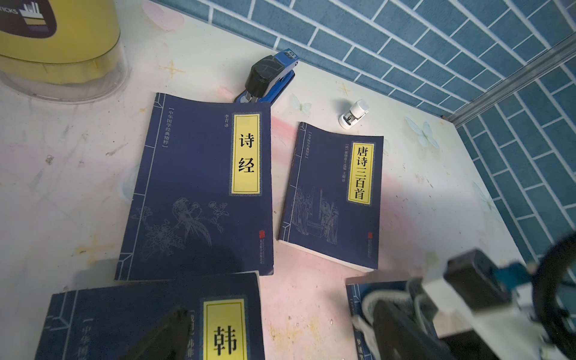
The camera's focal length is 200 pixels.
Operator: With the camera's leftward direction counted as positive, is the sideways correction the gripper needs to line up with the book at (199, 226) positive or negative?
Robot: positive
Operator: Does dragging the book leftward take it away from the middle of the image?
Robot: yes
